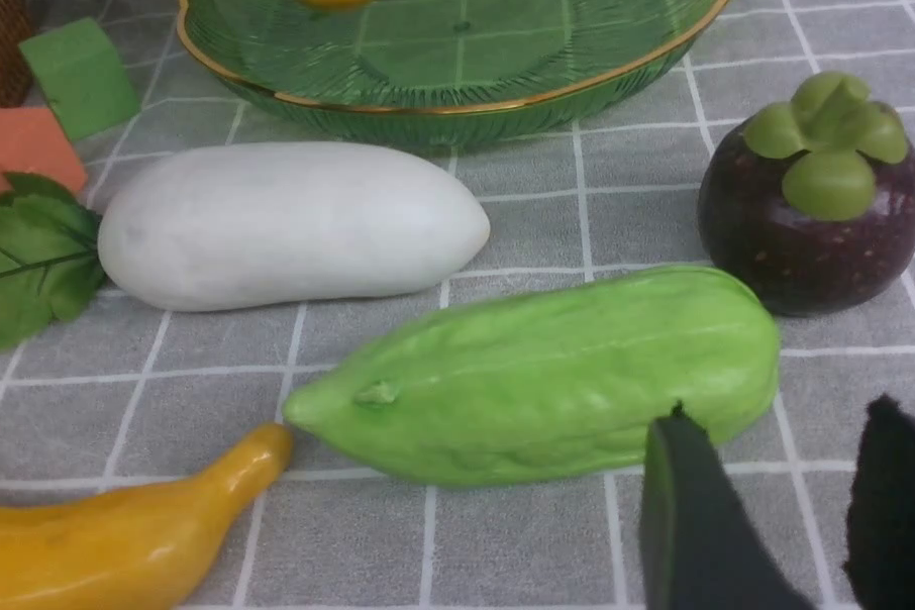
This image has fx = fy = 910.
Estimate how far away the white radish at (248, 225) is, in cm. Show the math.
Real span ≈ 12.5 cm
Endpoints: (98, 238), (481, 206)
Apparent span = √((481 - 98)² + (238 - 206)²) = 384 px
Depth = focal length · real span / apparent span = 910 · 12.5 / 384 = 29.6 cm
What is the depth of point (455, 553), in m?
0.240
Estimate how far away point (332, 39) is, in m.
0.439
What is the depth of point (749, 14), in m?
0.408
